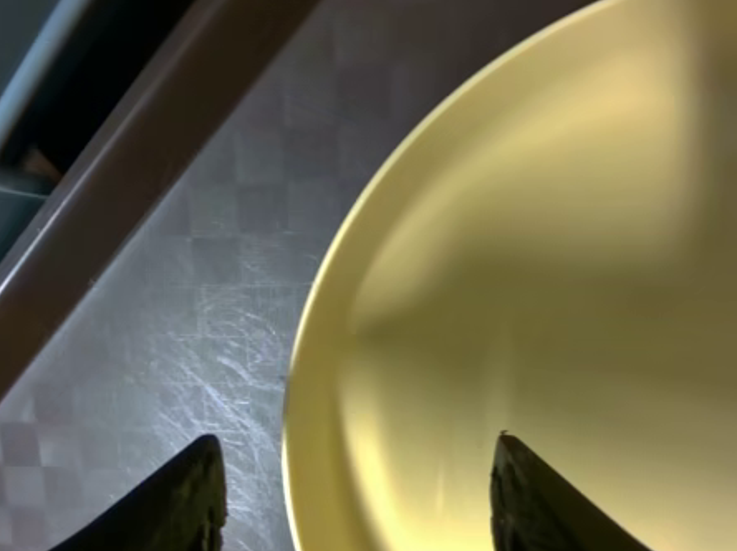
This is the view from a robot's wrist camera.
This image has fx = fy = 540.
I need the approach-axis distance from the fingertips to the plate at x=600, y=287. 3.3 cm.
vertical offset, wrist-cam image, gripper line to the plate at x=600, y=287 Up: 2.3 cm.
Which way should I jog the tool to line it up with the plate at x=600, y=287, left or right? Right.
